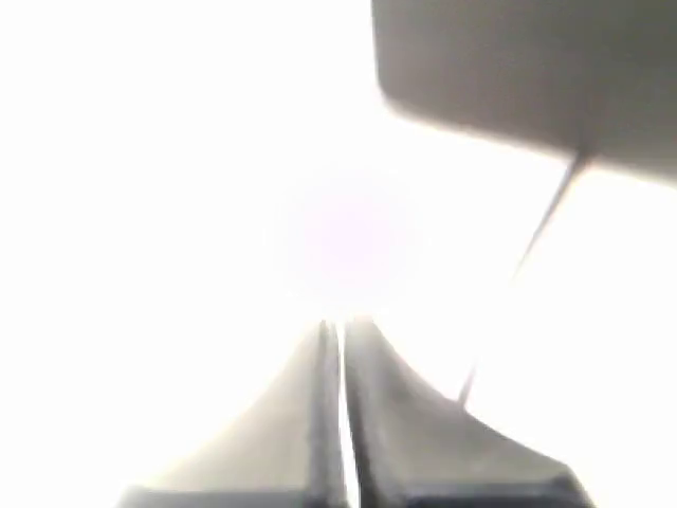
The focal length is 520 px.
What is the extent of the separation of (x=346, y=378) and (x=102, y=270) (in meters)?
0.211

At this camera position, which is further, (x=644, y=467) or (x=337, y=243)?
(x=337, y=243)

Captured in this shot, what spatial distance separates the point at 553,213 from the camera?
9.86 inches

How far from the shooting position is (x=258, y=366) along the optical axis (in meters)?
0.233

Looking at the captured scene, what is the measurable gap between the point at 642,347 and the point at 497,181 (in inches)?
3.87

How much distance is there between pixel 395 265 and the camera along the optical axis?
0.249m

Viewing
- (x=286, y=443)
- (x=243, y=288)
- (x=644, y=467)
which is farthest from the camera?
(x=243, y=288)

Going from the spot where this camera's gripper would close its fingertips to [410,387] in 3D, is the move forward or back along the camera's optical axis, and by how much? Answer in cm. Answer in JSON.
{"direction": "back", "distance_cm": 4.0}

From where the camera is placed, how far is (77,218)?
0.290 metres

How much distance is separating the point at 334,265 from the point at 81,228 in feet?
0.470

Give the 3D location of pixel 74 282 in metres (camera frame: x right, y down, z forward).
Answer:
(-0.135, 0.027, 0.270)

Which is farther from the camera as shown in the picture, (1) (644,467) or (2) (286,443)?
(1) (644,467)

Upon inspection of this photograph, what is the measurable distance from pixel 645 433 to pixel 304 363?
0.171 m

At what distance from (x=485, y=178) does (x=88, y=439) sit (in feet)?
0.725

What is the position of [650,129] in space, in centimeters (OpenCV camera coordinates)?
(13.7, -4.4, 23.1)

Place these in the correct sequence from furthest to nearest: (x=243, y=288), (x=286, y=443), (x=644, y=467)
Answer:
1. (x=243, y=288)
2. (x=644, y=467)
3. (x=286, y=443)

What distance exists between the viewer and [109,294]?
10.34 inches

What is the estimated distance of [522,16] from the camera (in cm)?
21.2

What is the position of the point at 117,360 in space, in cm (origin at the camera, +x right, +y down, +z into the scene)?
(-10.2, 6.0, 24.4)

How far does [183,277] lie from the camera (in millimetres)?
262

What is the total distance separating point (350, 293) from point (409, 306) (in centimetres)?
2.8

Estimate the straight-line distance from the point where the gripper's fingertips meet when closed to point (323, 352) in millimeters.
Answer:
29

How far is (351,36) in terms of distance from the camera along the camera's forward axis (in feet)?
1.104

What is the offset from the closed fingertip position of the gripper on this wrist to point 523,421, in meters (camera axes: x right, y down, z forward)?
(0.071, 0.043, 0.086)

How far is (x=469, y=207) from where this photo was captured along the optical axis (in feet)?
0.851

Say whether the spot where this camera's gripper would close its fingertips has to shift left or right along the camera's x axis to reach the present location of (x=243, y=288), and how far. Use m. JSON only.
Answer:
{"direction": "left", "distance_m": 0.047}

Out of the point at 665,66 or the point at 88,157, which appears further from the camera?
the point at 88,157
